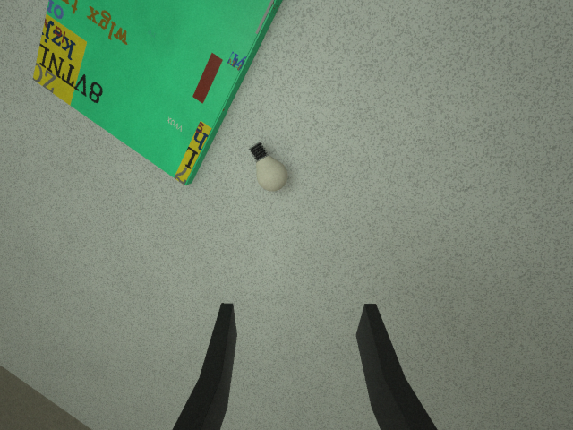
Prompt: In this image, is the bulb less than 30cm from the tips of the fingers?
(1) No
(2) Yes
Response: (2) Yes

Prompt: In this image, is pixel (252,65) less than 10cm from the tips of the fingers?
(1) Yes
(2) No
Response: (2) No

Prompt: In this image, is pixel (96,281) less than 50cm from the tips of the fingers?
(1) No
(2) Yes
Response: (2) Yes

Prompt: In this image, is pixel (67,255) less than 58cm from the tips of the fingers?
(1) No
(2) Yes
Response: (2) Yes

